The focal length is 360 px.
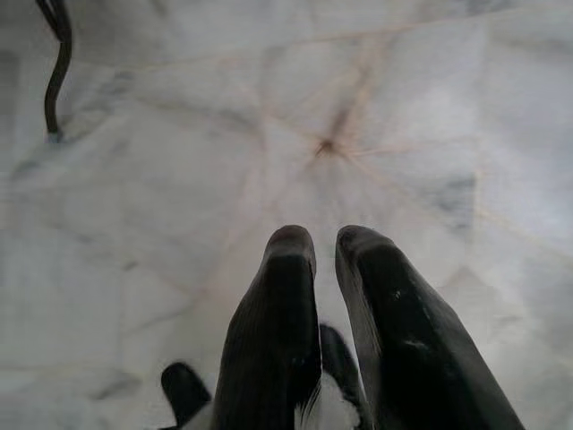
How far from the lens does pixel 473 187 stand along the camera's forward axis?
2.055 ft

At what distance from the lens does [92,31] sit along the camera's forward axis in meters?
0.903

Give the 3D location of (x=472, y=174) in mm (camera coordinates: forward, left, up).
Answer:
(629, -319, 69)

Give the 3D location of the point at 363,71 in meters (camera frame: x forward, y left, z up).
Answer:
(0.699, -0.143, 0.277)

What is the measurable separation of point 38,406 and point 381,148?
92.5 cm

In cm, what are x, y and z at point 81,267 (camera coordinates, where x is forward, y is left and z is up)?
(82.8, 48.0, -12.4)

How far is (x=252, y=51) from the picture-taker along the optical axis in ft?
2.623

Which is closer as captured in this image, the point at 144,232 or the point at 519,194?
the point at 519,194

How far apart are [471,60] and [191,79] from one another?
0.587 meters

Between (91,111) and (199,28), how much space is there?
1.082 feet

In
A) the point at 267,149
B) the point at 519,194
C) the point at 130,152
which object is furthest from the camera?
the point at 130,152

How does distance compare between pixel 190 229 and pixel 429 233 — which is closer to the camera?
pixel 429 233

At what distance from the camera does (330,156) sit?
0.682 m

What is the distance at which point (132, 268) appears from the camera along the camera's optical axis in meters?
0.797

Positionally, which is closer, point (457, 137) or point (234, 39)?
point (457, 137)

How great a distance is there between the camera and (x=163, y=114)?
836 mm

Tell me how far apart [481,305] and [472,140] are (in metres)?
0.284

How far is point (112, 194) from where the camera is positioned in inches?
32.97

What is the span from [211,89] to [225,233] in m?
0.336

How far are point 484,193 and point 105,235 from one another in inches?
31.22

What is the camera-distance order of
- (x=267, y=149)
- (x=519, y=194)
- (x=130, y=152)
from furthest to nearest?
(x=130, y=152), (x=267, y=149), (x=519, y=194)

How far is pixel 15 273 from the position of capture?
0.861 m

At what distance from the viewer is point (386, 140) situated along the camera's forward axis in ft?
2.184
